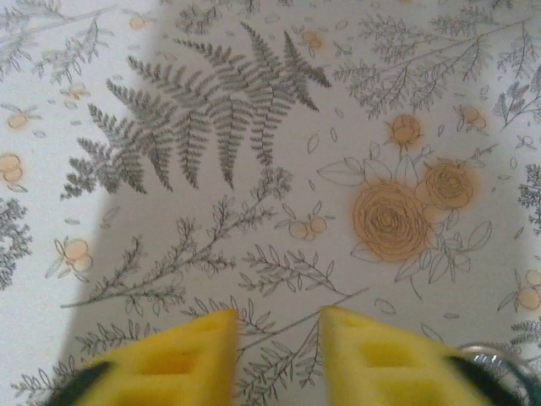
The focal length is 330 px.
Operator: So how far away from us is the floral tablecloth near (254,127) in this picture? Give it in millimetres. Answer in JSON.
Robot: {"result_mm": 182}
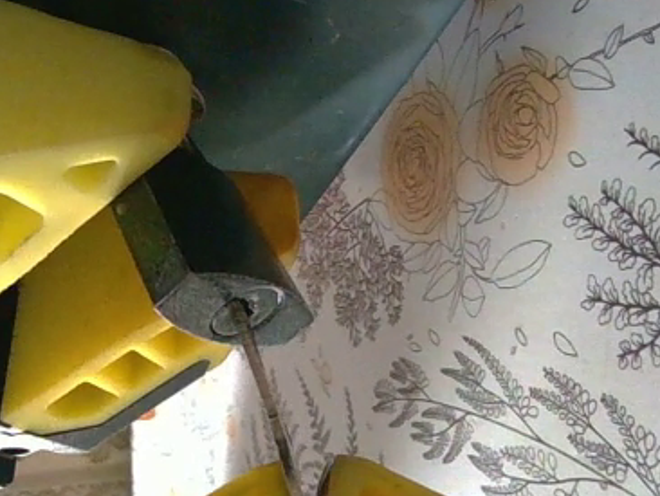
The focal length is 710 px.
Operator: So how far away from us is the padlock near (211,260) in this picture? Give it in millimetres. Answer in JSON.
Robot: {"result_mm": 94}
